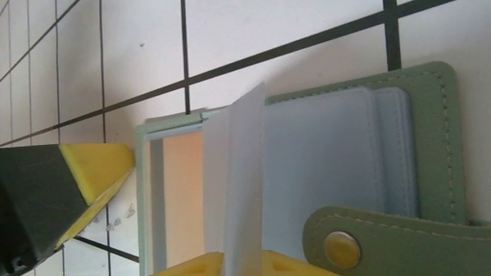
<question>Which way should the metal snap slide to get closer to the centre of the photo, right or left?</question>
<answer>left</answer>
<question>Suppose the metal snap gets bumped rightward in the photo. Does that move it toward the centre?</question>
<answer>no</answer>
